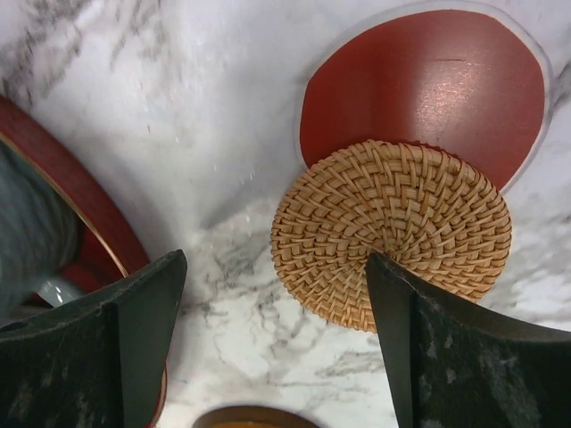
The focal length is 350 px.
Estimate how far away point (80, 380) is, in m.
0.08
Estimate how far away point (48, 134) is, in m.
0.14
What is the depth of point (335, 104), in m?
0.13
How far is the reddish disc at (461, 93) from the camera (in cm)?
12.2
